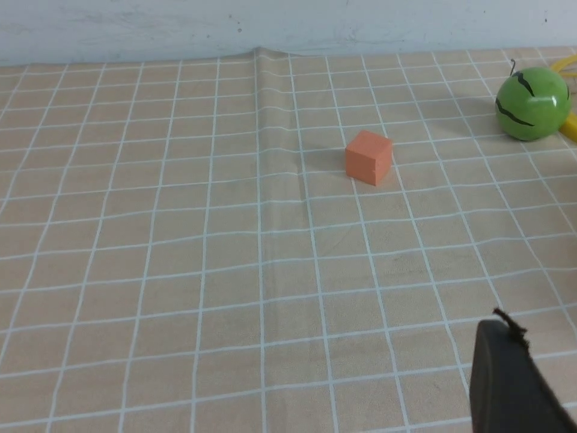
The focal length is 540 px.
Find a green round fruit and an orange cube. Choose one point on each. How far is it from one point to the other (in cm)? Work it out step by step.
Green round fruit: pixel (534, 94), depth ≈ 55.1 cm
Orange cube: pixel (368, 149), depth ≈ 51.9 cm
Gap across the image ≈ 17.9 cm
Depth gap = 55.1 − 51.9 = 3.2 cm
Distance = √(gap across the image² + depth gap²) = √(17.9² + 3.2²) = 18.2 cm
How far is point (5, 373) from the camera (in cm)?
39.2
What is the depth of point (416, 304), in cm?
43.6
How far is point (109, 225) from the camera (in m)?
0.498
